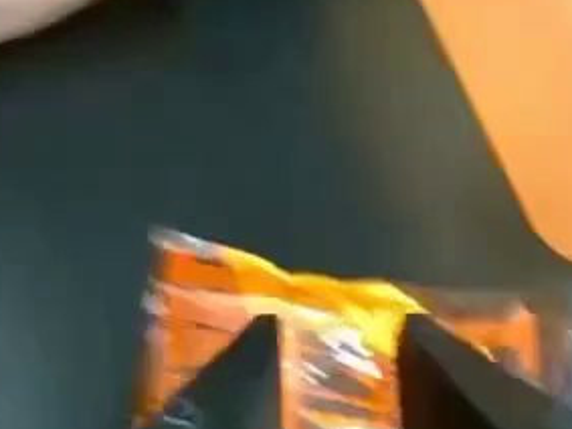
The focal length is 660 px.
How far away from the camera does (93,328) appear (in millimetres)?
160

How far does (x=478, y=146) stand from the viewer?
0.738ft

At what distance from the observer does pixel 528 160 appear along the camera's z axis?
20.9cm

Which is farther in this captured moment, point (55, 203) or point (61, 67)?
point (61, 67)

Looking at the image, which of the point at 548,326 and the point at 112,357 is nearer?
the point at 112,357

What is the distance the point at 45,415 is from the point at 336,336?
0.069m

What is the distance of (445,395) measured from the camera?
0.080 metres

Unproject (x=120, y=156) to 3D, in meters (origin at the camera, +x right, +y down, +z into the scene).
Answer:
(-0.046, -0.016, 0.184)

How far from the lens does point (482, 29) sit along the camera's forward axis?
0.719 ft

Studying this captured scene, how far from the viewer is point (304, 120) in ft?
0.685

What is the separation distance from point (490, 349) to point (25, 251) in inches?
5.01

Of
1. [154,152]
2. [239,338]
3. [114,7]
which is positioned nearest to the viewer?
[239,338]

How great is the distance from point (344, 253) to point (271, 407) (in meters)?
0.112

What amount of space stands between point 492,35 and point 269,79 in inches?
2.91

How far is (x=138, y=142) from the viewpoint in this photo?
0.188m

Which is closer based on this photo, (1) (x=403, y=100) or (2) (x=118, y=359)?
(2) (x=118, y=359)

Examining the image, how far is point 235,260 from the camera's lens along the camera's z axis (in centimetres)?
15.8

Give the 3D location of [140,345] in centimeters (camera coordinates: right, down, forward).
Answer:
(-3.6, 3.2, 16.1)

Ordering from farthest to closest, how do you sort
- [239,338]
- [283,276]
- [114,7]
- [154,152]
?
[114,7], [154,152], [283,276], [239,338]

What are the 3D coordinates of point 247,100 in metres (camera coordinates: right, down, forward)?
(-0.012, -0.036, 0.206)

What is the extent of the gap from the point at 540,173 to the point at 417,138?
41 millimetres

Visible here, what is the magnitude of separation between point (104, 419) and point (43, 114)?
3.40 inches

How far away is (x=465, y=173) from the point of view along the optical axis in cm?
21.8
